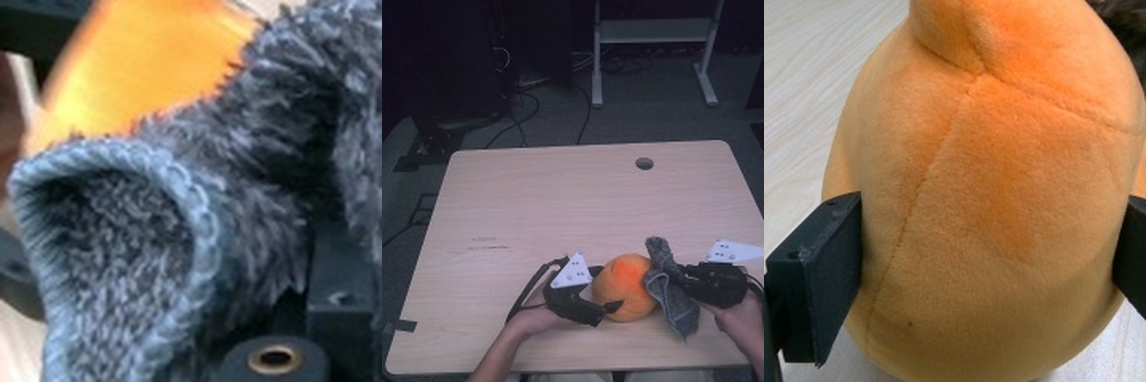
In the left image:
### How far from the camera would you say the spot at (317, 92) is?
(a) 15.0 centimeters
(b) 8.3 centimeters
b

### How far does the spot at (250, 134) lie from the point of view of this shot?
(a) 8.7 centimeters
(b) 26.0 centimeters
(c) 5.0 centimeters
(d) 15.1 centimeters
a

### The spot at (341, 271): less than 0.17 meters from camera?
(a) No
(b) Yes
b

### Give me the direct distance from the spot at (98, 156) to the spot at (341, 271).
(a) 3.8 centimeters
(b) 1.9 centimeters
a

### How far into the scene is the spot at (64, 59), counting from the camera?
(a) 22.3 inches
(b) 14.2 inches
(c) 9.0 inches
c

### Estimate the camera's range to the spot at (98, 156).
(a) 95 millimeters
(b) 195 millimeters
a

